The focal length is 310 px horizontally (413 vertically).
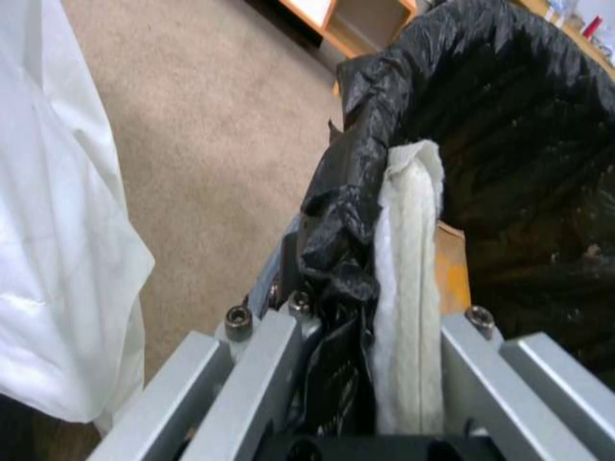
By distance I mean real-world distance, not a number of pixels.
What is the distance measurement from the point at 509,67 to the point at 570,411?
127 mm

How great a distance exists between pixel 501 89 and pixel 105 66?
90.9 centimetres

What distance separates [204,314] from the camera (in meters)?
0.571

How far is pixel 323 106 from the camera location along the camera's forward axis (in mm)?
1258

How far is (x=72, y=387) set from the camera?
117mm

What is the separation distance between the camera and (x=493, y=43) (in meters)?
0.136

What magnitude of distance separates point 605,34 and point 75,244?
4.061 meters

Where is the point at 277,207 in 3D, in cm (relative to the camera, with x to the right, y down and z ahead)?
(-7.5, -4.6, 81.7)

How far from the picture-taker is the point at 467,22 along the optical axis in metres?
0.128

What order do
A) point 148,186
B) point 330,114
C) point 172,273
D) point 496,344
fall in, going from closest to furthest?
point 496,344 → point 172,273 → point 148,186 → point 330,114

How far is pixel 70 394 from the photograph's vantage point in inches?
4.51

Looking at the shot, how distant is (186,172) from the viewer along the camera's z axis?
727 mm

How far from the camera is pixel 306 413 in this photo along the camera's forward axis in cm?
8.6

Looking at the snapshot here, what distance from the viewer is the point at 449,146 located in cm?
18.8

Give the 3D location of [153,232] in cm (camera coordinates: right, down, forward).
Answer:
(-29.8, 0.1, 60.7)

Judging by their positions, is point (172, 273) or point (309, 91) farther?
point (309, 91)

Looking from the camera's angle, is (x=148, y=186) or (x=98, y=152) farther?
(x=148, y=186)

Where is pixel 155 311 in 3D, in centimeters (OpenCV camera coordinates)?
(-25.7, 10.3, 53.2)

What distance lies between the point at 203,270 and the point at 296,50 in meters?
1.074

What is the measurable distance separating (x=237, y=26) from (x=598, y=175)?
1.324 m

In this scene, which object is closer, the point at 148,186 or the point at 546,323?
the point at 546,323

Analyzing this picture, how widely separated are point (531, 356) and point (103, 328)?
16.7 cm

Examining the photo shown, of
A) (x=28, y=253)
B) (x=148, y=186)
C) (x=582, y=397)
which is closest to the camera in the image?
(x=582, y=397)
